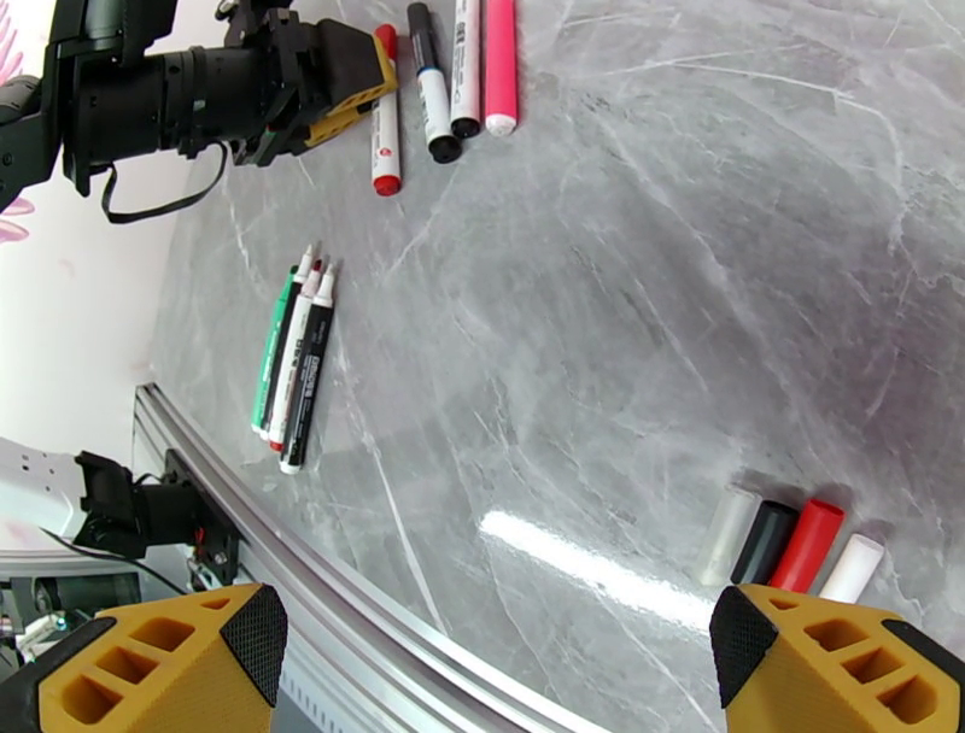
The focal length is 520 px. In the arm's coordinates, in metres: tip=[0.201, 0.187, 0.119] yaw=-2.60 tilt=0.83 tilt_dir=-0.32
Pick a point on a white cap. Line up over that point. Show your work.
White cap: at (725, 538)
Spot straight below the gripper: (674, 521)
Gap right in the image ≈ 0.023 m
Gap up in the image ≈ -0.004 m
Image right, in the arm's axes = (cos(yaw), sin(yaw)) = (cos(-2.60), sin(-2.60)) = (-0.857, -0.516)
Image up, in the arm's axes = (-sin(yaw), cos(yaw)) = (0.516, -0.857)
Move = gap right · image right + gap up · image up = 0.023 · (-0.857, -0.516) + (-0.004) · (0.516, -0.857) = (-0.022, -0.008) m
Goal = tip + move = (0.201, 0.187) + (-0.022, -0.008) = (0.179, 0.179) m
Length of the move = √((-0.022)² + (-0.008)²) = 0.023 m
Lined up to begin with (within 0.02 m)? 0.023 ≥ 0.02, so no
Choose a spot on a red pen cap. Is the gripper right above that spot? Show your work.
Red pen cap: at (819, 522)
Spot straight below the gripper: (674, 521)
Gap right in the image ≈ 0.058 m
Gap up in the image ≈ 0.001 m
Image right, in the arm's axes = (cos(yaw), sin(yaw)) = (cos(-2.60), sin(-2.60)) = (-0.857, -0.516)
Image up, in the arm's axes = (-sin(yaw), cos(yaw)) = (0.516, -0.857)
Move = gap right · image right + gap up · image up = 0.058 · (-0.857, -0.516) + 0.001 · (0.516, -0.857) = (-0.049, -0.031) m
Goal = tip + move = (0.201, 0.187) + (-0.049, -0.031) = (0.152, 0.156) m
Length of the move = √((-0.049)² + (-0.031)²) = 0.058 m
Lined up (within 0.02 m)? 0.058 ≥ 0.02, so no
